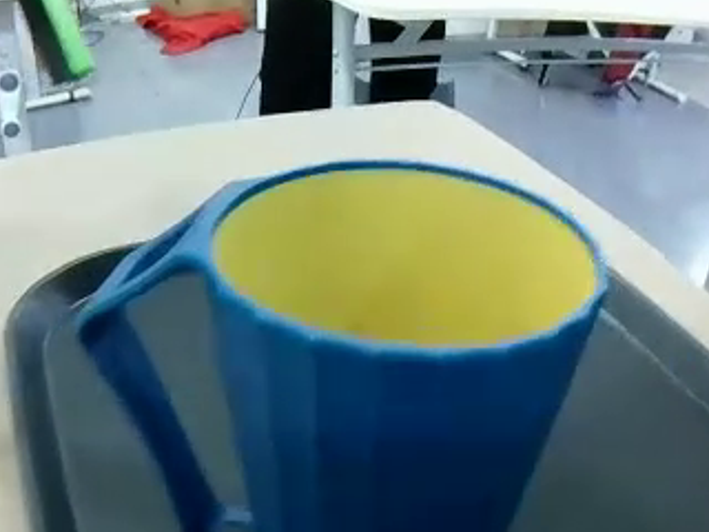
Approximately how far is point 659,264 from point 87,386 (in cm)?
29.0

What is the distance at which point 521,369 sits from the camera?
13.1cm

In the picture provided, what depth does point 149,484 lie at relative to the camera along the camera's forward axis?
25.2 centimetres

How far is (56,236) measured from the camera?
1.317 ft

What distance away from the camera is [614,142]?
3059mm

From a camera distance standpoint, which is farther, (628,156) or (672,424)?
(628,156)

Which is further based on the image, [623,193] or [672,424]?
[623,193]

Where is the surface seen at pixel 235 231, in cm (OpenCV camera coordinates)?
(-2.4, -0.7, 16.5)

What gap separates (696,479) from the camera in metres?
0.265

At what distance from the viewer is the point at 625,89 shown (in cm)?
370.9

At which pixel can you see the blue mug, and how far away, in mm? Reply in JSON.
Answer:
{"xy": [377, 420], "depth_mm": 133}

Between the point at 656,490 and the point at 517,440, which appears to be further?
the point at 656,490

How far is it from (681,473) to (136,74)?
3447 mm

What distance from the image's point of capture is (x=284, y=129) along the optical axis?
0.536 metres

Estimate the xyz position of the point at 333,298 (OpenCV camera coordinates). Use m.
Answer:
(-0.005, 0.008, 0.191)

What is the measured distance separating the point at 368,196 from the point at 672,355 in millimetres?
196

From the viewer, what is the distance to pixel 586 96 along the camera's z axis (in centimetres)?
356.8

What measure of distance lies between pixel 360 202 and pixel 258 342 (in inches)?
2.47
